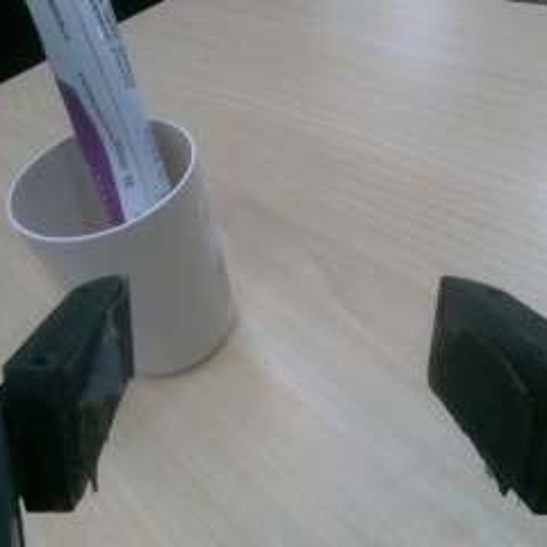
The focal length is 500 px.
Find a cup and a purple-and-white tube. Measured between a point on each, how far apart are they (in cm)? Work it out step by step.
Cup: at (135, 249), depth ~ 17.3 cm
Purple-and-white tube: at (101, 92), depth ~ 18.3 cm
Gap across the image ~ 6.1 cm
Depth gap = 18.3 - 17.3 = 1.0 cm
Total distance = sqrt(gap across the image**2 + depth gap**2) = sqrt(6.1**2 + 1.0**2) = 6.2 cm
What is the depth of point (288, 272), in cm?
26.8
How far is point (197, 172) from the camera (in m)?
0.18
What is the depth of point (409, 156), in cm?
31.5
